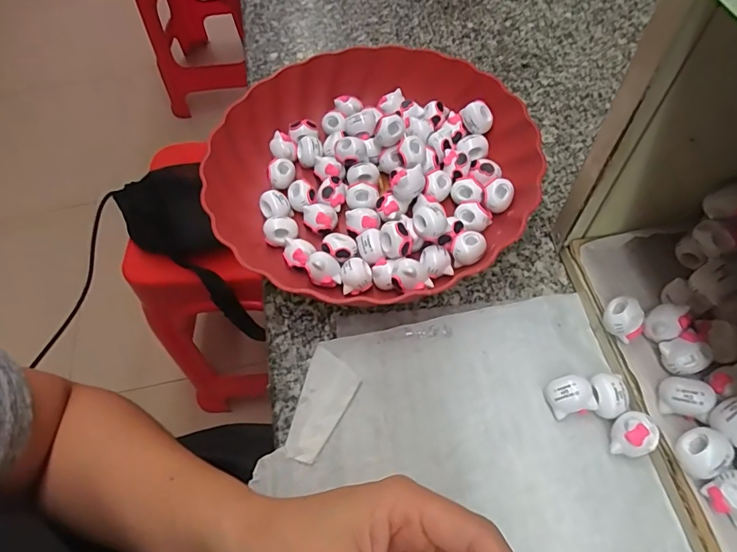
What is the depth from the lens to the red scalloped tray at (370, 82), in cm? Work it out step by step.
Edge pixels: (202, 170), (546, 170)
Physical span parallel to the image plane ≈ 26.7 cm
Span in pixels = 546 − 202 = 344 px
Focal length ≈ 470 px
Depth = focal length × physical span / span in pixels = 470 × 26.7 / 344 = 36.5 cm
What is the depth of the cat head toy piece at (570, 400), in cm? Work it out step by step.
Edge pixels: (546, 400), (592, 387)
Physical span parallel to the image plane ≈ 2.9 cm
Span in pixels = √((592 − 546)² + (400 − 387)²) = 48 px
Depth = focal length × physical span / span in pixels = 470 × 2.9 / 48 = 28.4 cm
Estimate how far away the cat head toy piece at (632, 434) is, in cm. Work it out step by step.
Edge pixels: (610, 434), (659, 434)
Physical span parallel to the image plane ≈ 2.8 cm
Span in pixels = 659 − 610 = 49 px
Depth = focal length × physical span / span in pixels = 470 × 2.8 / 49 = 26.9 cm
